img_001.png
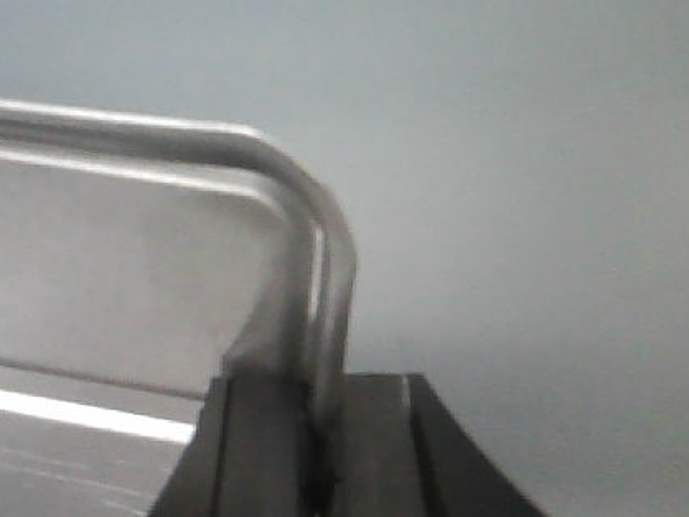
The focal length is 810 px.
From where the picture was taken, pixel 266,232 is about 12 cm away.
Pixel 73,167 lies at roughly 13 cm from the camera.
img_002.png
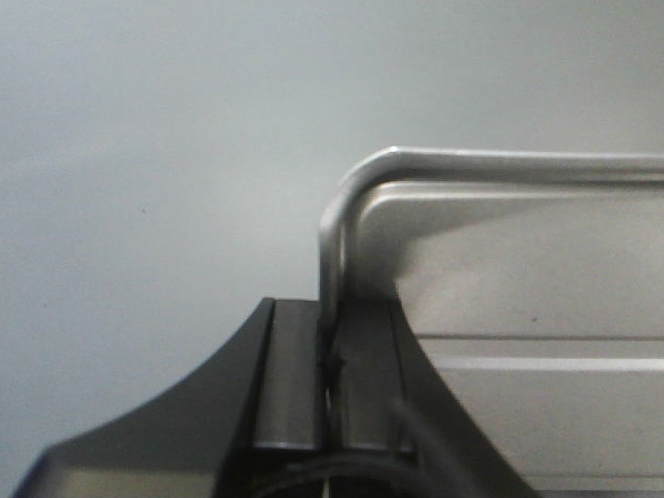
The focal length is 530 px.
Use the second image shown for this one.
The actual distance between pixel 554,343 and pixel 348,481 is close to 7 cm.
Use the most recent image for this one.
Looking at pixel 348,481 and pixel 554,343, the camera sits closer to pixel 348,481.
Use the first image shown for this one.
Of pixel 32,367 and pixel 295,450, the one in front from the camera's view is pixel 295,450.
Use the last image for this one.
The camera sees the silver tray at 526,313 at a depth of 12 cm.
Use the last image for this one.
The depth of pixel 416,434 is 8 cm.
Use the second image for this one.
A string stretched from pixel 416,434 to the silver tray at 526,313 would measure 6 cm.
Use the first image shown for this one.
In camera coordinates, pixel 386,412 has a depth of 11 cm.
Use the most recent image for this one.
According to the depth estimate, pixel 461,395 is 13 cm from the camera.
